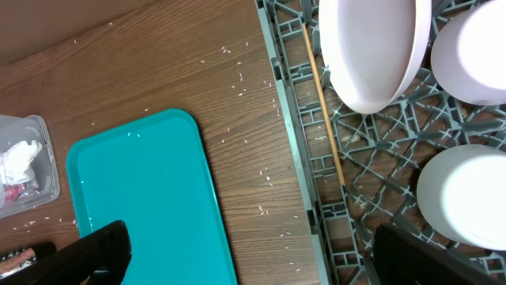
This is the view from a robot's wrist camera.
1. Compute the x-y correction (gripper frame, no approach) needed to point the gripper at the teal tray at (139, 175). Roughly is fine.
Left by 21 cm, down by 19 cm
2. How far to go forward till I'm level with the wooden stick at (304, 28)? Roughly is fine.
35 cm
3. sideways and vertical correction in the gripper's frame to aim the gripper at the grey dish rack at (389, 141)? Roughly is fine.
Right by 19 cm, down by 8 cm
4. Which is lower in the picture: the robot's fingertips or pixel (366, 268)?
Pixel (366, 268)
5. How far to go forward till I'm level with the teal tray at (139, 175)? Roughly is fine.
34 cm
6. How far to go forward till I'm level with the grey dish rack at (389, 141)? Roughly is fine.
25 cm
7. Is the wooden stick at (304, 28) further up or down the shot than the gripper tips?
Up
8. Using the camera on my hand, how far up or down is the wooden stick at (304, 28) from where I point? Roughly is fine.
Up by 7 cm
